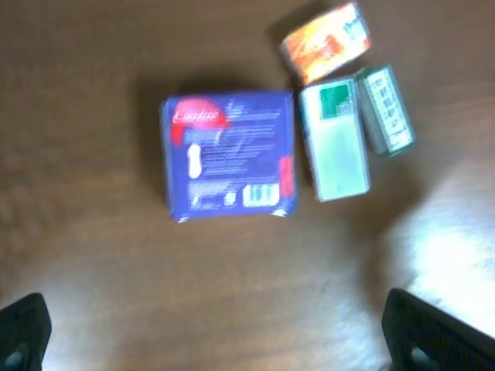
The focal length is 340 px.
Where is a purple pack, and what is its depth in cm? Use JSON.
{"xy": [229, 129], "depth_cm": 32.3}
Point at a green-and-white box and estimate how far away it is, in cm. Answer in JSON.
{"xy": [328, 100], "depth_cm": 35.7}
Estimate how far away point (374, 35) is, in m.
0.374
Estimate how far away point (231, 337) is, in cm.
40.9
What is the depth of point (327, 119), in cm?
35.9
